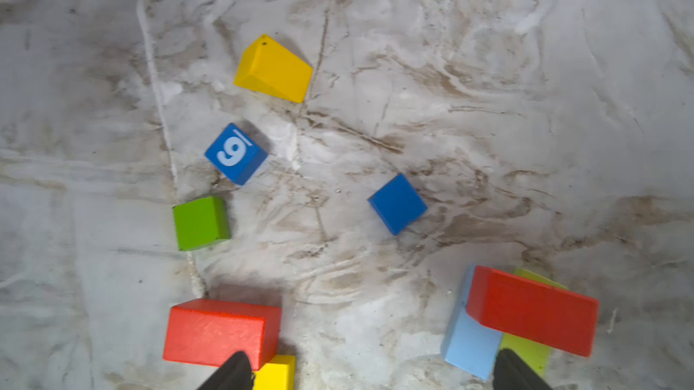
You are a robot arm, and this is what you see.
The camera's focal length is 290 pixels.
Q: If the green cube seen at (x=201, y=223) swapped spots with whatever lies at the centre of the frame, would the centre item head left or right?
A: left
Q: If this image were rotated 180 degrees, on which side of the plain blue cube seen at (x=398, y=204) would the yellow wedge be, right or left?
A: right
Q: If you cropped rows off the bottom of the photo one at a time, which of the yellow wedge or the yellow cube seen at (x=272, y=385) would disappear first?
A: the yellow cube
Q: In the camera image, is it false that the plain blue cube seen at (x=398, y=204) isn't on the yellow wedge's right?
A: yes
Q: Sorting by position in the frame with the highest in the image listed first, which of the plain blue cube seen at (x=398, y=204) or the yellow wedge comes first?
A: the yellow wedge
